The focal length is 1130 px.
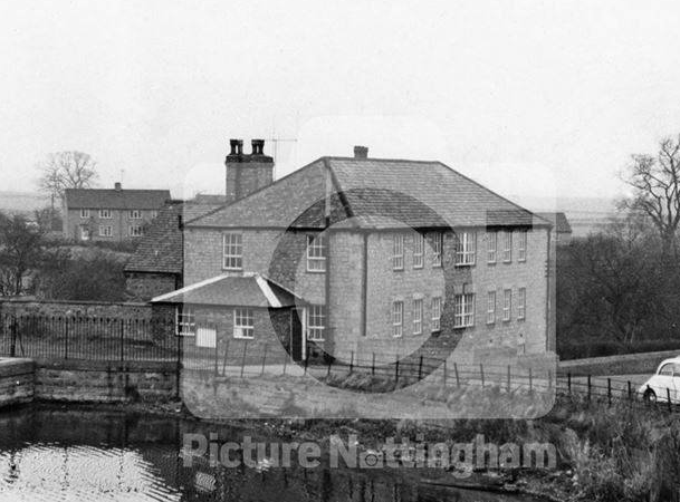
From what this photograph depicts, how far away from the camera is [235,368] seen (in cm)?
3195

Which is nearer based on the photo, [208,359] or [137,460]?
[137,460]

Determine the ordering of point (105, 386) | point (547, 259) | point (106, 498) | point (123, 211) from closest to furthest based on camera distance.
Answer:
1. point (106, 498)
2. point (105, 386)
3. point (547, 259)
4. point (123, 211)

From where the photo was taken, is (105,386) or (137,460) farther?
(105,386)

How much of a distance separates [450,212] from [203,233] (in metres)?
7.83

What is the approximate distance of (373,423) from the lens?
2768 cm

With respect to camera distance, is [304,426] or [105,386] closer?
[304,426]

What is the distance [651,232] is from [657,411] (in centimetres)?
3457

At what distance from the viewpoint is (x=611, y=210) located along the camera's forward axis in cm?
6825

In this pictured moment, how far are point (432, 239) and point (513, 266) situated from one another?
4960mm

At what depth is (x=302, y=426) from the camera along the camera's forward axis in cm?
2883

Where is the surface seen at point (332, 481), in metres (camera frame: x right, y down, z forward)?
(-0.17, 4.99, 24.27)

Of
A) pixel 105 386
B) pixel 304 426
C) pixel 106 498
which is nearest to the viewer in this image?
pixel 106 498

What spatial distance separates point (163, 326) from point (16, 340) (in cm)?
613

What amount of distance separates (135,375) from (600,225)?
1264 inches

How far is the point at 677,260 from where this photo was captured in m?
48.2

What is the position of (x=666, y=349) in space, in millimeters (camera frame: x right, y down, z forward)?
(11532, 3489, 39538)

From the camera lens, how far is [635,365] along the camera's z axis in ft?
116

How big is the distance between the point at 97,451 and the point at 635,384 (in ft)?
48.1

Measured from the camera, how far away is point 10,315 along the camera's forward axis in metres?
39.0

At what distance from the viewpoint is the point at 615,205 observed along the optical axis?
62525 millimetres

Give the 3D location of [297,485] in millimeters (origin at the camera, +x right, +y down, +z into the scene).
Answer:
(-904, 5004, 23894)

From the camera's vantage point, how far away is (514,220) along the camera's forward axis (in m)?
38.7
